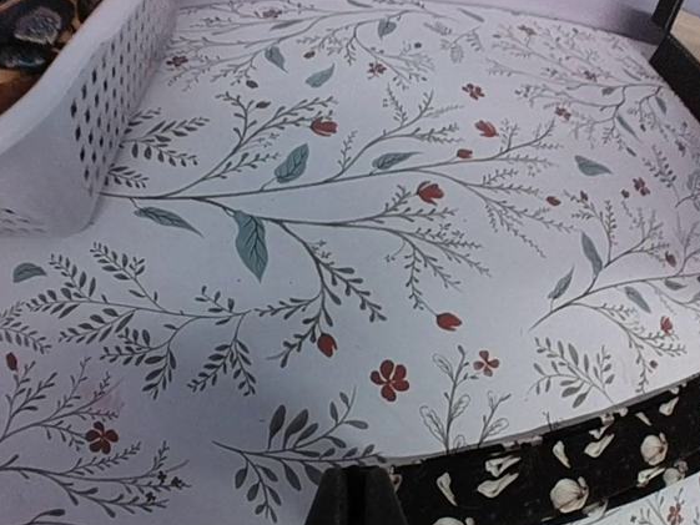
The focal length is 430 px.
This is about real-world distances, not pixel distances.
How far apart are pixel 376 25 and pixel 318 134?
142 mm

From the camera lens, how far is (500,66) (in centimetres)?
30.2

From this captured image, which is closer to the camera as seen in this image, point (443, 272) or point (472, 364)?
point (472, 364)

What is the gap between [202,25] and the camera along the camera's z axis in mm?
291

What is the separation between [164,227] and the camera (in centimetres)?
20.0

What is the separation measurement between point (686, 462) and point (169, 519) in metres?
0.25

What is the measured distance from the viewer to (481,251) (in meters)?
0.21

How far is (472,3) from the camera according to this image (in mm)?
367

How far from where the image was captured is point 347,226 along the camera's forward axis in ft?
0.69

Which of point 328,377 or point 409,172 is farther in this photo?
point 409,172

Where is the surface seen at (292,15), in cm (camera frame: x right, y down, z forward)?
(-4.7, -20.2, 30.6)

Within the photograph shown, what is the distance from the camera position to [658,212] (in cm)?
24.8

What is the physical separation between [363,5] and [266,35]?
98 mm

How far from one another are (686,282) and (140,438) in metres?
0.32

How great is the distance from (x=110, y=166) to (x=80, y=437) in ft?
0.49

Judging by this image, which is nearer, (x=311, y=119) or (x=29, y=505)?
(x=29, y=505)

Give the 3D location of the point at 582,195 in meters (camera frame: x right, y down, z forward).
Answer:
(0.148, -0.044, 0.243)

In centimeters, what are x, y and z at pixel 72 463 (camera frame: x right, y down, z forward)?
(-11.9, 8.5, 14.1)

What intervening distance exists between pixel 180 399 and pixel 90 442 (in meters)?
0.05

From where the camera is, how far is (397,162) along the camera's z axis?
0.24 metres

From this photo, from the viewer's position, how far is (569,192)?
0.24m
